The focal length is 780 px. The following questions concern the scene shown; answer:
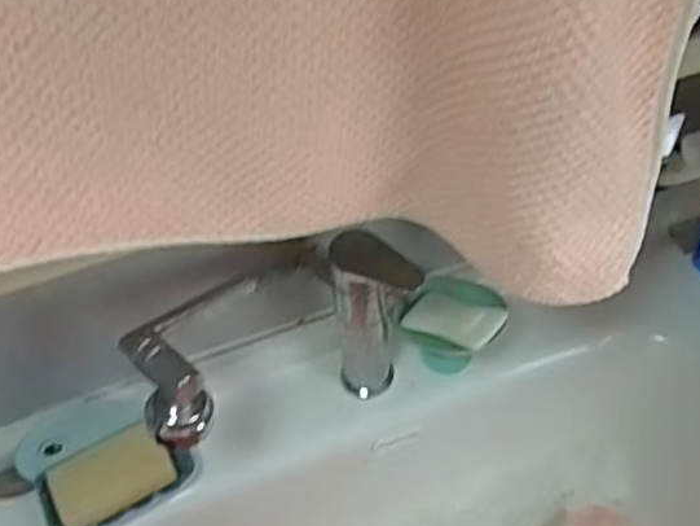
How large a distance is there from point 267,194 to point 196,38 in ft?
0.33

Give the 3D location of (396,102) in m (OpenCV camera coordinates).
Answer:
(0.025, -0.084, 0.410)

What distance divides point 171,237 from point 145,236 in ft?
0.04

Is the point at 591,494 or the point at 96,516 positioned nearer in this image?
the point at 96,516

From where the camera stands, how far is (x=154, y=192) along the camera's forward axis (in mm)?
407

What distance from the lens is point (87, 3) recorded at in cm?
33.1

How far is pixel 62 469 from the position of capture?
2.222ft

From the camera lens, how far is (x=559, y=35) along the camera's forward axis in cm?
33.2

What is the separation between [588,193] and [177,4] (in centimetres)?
22.0

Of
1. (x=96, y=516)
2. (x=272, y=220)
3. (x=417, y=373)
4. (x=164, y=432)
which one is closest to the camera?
(x=272, y=220)

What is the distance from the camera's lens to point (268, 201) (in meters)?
0.43

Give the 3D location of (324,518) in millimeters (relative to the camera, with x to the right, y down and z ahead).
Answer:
(-26, 256, 783)

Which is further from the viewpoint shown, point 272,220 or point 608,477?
point 608,477

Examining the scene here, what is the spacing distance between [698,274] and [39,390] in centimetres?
65.4

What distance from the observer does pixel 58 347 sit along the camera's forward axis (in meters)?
0.69

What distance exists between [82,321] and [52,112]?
0.35 m

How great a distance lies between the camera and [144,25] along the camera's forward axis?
1.120 ft

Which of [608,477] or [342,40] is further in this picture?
[608,477]

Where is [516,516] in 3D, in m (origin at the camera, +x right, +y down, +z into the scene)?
(0.168, 0.254, 0.779)

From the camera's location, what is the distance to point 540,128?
14.54 inches

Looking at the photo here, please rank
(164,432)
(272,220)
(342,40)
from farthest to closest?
(164,432), (272,220), (342,40)

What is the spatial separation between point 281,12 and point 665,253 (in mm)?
594

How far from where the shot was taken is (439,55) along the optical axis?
1.284 feet
